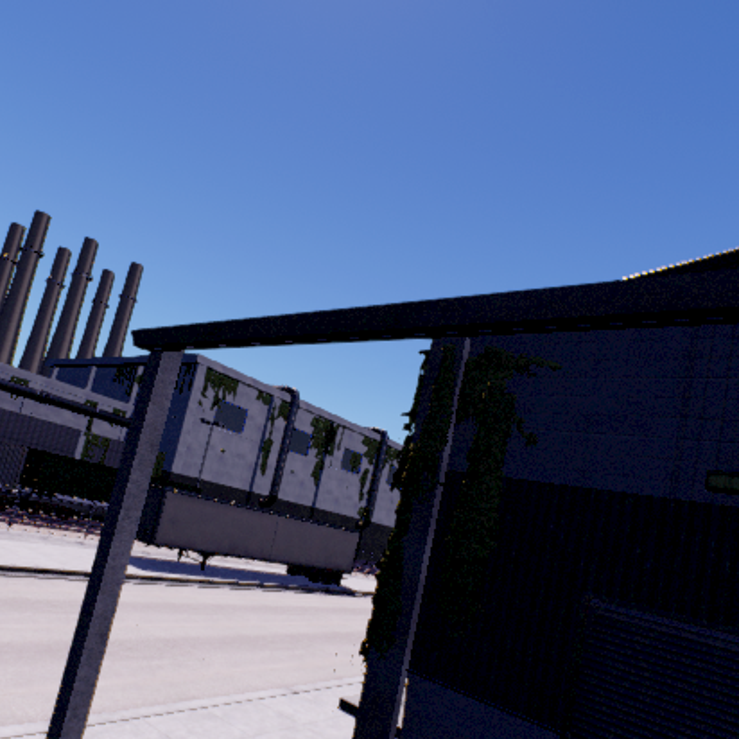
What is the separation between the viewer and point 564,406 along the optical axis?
9.60 m

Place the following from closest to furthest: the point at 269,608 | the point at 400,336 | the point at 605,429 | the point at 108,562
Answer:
the point at 400,336 → the point at 108,562 → the point at 605,429 → the point at 269,608

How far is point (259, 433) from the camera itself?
5703 cm

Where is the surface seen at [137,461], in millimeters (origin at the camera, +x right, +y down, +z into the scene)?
(-2417, 963, 5613)

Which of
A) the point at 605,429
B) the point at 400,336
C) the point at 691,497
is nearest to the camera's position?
the point at 400,336

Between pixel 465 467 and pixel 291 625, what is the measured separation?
14.0m

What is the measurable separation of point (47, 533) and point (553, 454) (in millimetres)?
27653

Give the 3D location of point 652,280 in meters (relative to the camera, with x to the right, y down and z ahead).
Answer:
(1.38, -0.42, 3.16)

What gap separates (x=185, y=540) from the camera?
87.2 ft

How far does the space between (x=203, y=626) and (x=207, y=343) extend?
48.5 ft

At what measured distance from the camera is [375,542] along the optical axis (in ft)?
241

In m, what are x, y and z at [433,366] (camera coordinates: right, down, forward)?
(1.11, 0.01, 11.01)

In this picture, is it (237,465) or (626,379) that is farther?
(237,465)

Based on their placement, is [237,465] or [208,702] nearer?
[208,702]

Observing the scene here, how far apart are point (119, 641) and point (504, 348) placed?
11.6 m

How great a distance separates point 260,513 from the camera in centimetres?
3045

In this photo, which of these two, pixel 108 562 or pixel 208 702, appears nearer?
pixel 108 562

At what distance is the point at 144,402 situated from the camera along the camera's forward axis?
581 cm

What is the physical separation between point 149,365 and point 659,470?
702cm

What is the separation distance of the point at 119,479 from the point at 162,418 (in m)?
0.78

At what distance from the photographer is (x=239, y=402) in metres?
55.0

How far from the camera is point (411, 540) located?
9984 mm

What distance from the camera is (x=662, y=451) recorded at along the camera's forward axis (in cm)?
860
